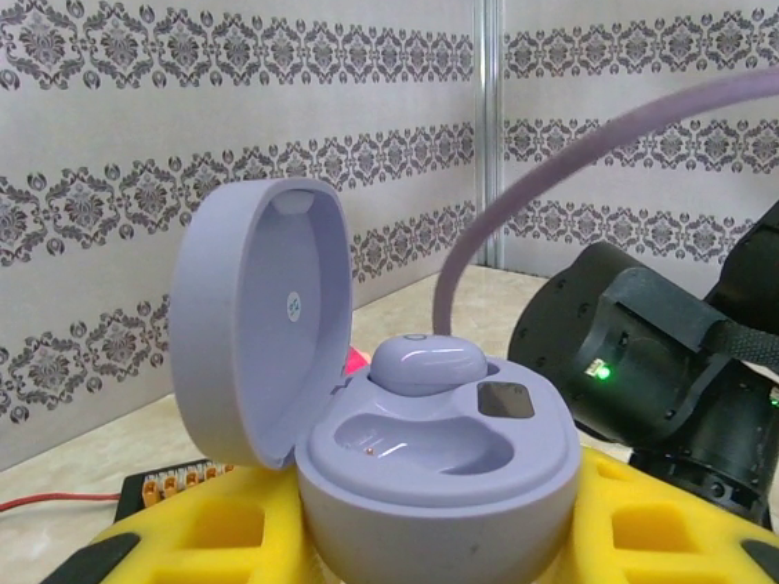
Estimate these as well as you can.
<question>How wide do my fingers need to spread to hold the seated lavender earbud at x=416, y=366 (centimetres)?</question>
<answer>Around 1.0 centimetres across.</answer>
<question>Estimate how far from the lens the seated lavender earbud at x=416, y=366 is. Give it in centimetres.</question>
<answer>About 9.3 centimetres from the camera.</answer>
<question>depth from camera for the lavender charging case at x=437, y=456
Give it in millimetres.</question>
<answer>Roughly 78 millimetres from the viewpoint.</answer>
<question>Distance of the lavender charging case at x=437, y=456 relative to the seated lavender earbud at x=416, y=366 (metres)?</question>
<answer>About 0.019 metres.</answer>
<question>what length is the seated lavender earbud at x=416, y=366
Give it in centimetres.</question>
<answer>close to 2.0 centimetres</answer>
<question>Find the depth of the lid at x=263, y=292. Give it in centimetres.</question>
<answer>About 8.3 centimetres.</answer>
